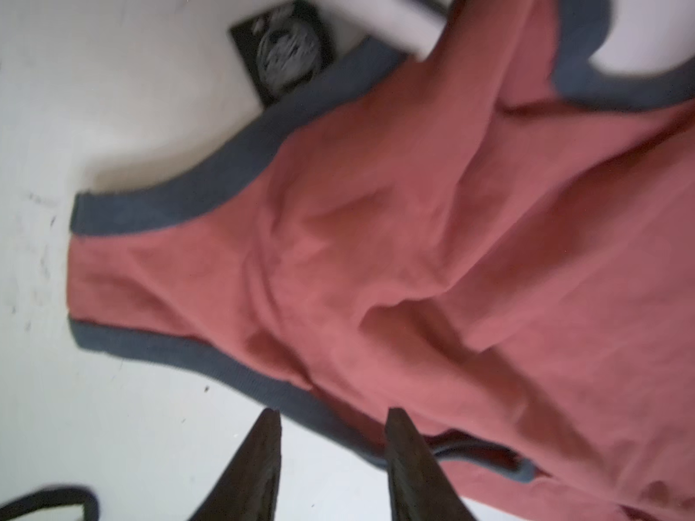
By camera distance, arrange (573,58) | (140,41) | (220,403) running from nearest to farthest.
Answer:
(140,41) → (573,58) → (220,403)

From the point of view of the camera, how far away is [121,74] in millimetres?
122

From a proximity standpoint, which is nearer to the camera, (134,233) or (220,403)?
(134,233)

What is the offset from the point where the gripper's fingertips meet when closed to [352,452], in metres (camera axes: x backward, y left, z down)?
(-0.104, -0.008, 0.071)

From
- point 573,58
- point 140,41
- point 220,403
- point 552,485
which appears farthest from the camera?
point 552,485

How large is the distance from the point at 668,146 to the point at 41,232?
319 millimetres

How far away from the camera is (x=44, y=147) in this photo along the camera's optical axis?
0.412ft

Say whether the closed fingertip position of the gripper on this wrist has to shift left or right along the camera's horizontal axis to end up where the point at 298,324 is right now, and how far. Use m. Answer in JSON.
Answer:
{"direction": "left", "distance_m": 0.023}

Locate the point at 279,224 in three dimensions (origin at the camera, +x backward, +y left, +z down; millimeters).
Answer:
(-142, 34, -17)

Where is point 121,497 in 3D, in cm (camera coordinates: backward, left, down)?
(-19.5, 15.7, 15.4)

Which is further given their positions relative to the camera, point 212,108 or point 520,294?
point 520,294

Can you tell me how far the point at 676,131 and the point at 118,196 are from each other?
277mm

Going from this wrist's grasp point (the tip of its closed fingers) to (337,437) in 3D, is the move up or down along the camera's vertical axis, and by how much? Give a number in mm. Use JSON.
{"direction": "down", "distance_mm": 58}

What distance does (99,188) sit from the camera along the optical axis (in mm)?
134

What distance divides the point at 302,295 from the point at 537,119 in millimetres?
142

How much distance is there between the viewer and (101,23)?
116 millimetres

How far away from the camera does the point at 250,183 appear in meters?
0.14

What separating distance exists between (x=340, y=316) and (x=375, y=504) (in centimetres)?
17.8

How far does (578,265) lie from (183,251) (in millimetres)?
206

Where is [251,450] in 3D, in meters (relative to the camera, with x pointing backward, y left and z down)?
(-0.072, 0.024, 0.045)

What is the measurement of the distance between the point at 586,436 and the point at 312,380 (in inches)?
8.56

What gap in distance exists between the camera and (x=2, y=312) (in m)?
0.14

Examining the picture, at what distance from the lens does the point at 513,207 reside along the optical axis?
0.486ft

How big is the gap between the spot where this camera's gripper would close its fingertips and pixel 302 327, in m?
0.07

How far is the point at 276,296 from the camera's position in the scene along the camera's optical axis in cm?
15.6

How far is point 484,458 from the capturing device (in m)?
0.21

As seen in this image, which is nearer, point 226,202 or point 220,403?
point 226,202
